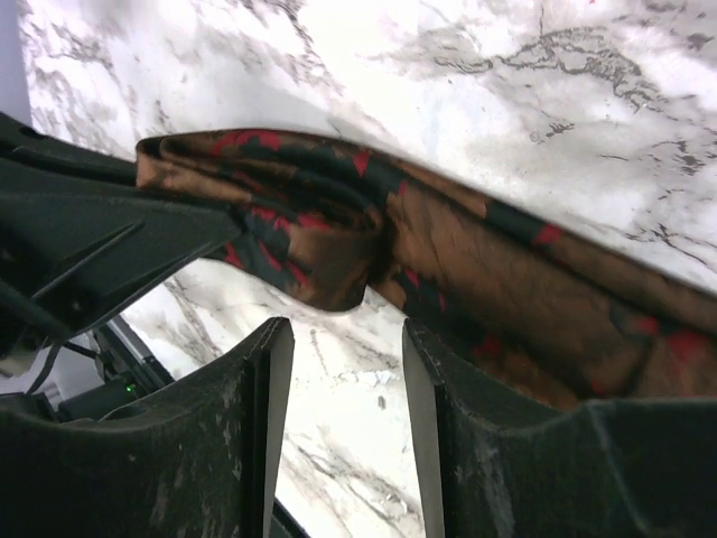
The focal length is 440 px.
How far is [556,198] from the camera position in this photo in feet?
0.442

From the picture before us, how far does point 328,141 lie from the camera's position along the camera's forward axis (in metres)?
0.172

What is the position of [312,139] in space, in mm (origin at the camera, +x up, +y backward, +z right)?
(52, -173, -20)

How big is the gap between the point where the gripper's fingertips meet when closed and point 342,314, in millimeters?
64

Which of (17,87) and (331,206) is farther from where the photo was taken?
(17,87)

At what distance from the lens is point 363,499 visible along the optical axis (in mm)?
241

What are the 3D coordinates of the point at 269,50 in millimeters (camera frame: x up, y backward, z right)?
(100, -197, -42)

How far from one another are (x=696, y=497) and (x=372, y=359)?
18.1 cm

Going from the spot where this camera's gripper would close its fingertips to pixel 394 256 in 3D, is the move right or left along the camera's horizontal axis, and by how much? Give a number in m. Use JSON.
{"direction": "right", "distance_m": 0.019}

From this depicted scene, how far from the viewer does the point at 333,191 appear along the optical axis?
0.559 ft

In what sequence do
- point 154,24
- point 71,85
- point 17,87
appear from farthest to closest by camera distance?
point 17,87, point 71,85, point 154,24

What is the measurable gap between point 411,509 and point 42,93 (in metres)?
0.460

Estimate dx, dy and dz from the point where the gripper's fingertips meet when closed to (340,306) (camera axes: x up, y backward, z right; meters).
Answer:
(0.006, -0.024, -0.003)

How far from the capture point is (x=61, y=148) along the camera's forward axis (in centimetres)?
16.4

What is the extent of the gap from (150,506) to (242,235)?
125 mm

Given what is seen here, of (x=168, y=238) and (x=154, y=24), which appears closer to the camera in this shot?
(x=168, y=238)

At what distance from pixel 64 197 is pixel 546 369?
173 millimetres

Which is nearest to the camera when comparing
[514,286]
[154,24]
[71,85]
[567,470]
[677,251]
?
[567,470]

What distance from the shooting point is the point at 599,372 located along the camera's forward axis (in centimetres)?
13.1

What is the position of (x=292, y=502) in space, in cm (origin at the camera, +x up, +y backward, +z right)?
(-15.6, -29.5, -4.7)

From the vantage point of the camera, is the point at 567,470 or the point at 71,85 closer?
the point at 567,470

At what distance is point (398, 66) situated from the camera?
0.518 feet

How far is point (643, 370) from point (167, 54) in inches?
10.88

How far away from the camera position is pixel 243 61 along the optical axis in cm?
21.0

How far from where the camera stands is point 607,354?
0.128 meters

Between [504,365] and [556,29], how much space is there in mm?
105

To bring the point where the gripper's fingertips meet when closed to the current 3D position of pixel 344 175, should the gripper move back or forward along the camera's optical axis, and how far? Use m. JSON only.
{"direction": "forward", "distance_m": 0.020}
